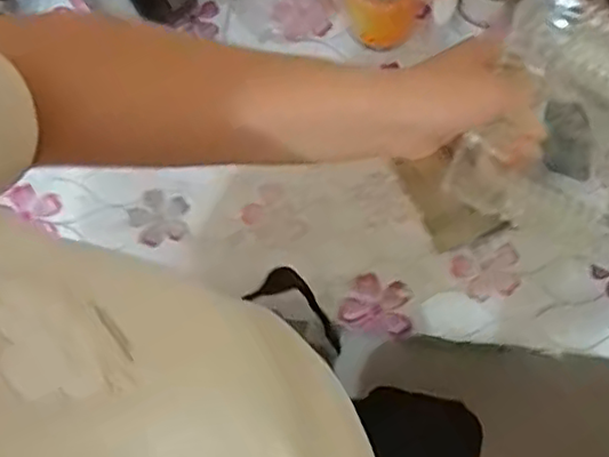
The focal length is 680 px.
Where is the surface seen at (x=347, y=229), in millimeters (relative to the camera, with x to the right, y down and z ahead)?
(58, -1, 887)

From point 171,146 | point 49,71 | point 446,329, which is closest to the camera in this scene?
point 49,71

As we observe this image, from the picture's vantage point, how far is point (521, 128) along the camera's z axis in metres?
0.444

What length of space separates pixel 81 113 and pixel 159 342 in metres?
0.160

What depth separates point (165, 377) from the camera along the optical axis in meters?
0.244

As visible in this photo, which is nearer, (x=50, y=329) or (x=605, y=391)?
(x=50, y=329)

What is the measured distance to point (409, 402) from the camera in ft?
3.028

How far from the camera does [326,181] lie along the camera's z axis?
2.922ft

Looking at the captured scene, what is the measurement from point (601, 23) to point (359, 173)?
1.580ft

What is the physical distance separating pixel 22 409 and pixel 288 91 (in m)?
0.217

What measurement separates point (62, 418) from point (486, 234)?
723 millimetres

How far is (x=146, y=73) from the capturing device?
35.3 centimetres

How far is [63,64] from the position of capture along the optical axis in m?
0.344

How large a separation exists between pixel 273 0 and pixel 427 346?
0.747 metres

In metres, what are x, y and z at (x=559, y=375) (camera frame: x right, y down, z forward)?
(0.553, 0.316, 1.434)

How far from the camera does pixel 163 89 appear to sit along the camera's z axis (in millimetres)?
359

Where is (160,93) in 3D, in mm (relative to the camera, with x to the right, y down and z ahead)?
(-75, -72, 359)

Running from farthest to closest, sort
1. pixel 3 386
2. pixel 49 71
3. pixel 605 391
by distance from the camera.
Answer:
pixel 605 391 → pixel 49 71 → pixel 3 386

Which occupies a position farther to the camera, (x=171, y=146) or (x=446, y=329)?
(x=446, y=329)

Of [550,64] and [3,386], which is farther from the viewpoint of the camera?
[550,64]

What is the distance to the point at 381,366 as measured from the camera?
1.355 metres

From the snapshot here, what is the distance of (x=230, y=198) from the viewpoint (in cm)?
89.8
